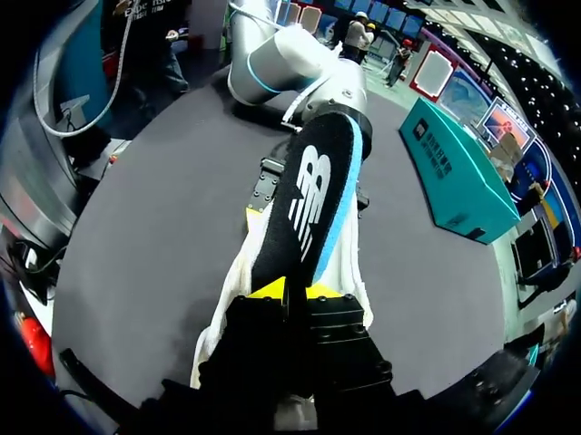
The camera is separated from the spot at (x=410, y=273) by 23.9 centimeters.
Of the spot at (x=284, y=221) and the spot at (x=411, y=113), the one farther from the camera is the spot at (x=411, y=113).
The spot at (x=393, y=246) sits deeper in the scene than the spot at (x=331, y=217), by 16.5 centimeters.
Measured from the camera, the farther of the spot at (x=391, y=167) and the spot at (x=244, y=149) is the spot at (x=391, y=167).
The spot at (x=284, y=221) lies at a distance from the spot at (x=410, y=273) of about 22.9 centimeters.
